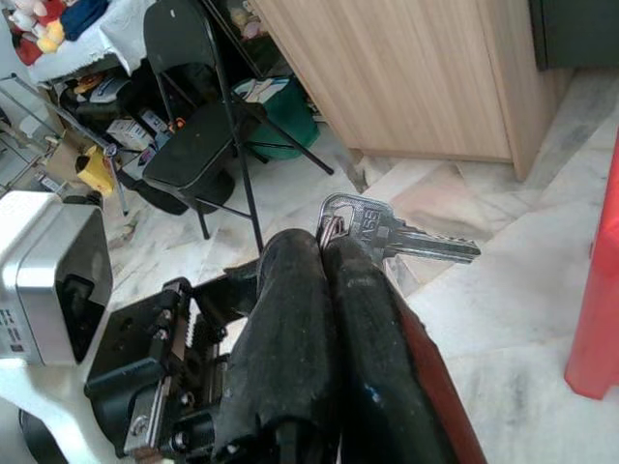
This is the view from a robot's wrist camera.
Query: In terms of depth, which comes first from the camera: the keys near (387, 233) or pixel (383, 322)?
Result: pixel (383, 322)
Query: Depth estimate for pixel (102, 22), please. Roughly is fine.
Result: 1.53 metres, roughly.
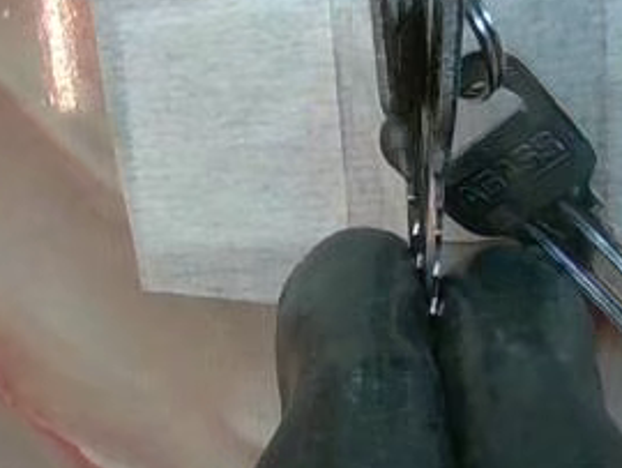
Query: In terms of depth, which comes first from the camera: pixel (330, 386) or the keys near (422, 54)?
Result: pixel (330, 386)
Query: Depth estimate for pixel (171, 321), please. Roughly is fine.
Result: 0.14 metres, roughly.
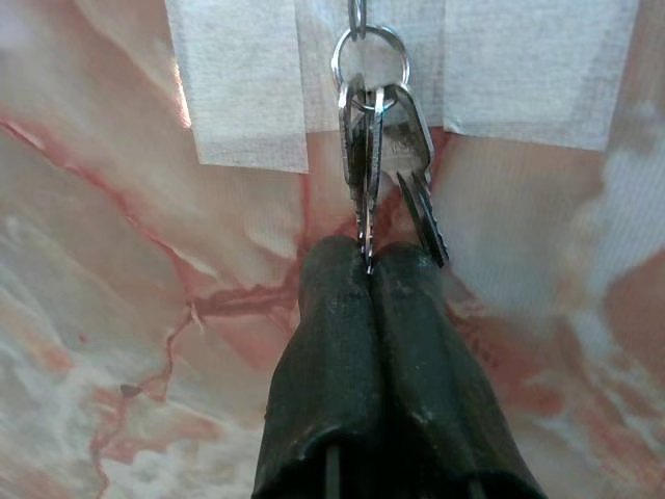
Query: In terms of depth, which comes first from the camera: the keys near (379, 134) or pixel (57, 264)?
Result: the keys near (379, 134)
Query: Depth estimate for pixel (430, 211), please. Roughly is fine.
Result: 0.10 metres, roughly.
